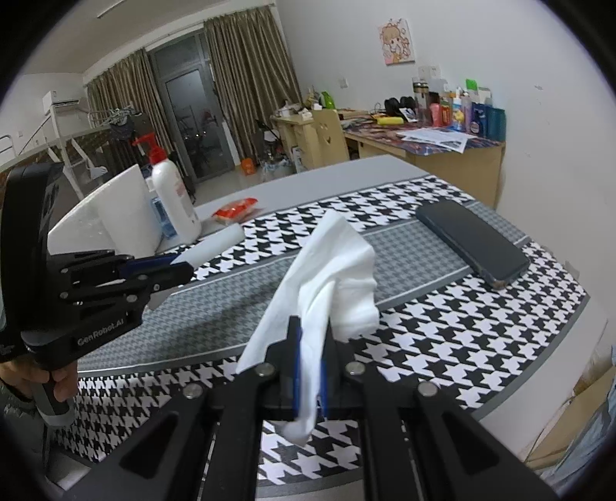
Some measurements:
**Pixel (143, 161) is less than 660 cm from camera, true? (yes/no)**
yes

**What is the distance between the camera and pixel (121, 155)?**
Looks like 262.6 cm.

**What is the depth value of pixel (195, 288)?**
It's roughly 27.3 cm from the lens.

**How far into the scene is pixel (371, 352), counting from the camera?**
17.1 cm or so.

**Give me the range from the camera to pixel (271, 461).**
Somewhere near 11.7 cm.

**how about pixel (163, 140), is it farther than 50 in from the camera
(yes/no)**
yes

